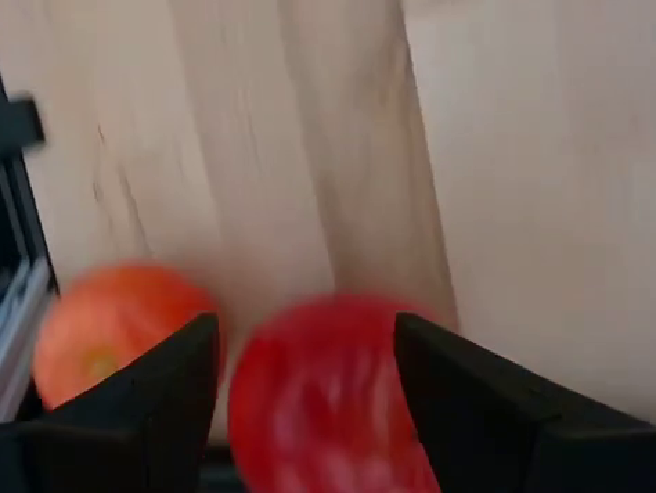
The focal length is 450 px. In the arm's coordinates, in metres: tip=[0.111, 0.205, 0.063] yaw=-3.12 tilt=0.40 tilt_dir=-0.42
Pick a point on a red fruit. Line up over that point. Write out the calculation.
Red fruit: pixel (331, 395)
Going straight down, the gripper lands at: (367, 264)
Offset right in the image ≈ 0.001 m
Offset up in the image ≈ -0.024 m
Image right, in the arm's axes = (cos(yaw), sin(yaw)) = (cos(-3.12), sin(-3.12)) = (-1.000, -0.022)
Image up, in the arm's axes = (-sin(yaw), cos(yaw)) = (0.022, -1.000)
Move = offset right · image right + offset up · image up = 0.001 · (-1.000, -0.022) + (-0.024) · (0.022, -1.000) = (-0.002, 0.024) m
New position = tip + move = (0.111, 0.205) + (-0.002, 0.024) = (0.109, 0.229) m
Length of the move = √((-0.002)² + 0.024²) = 0.024 m
Already lined up (within 0.02 m)? 0.024 ≥ 0.02, so no
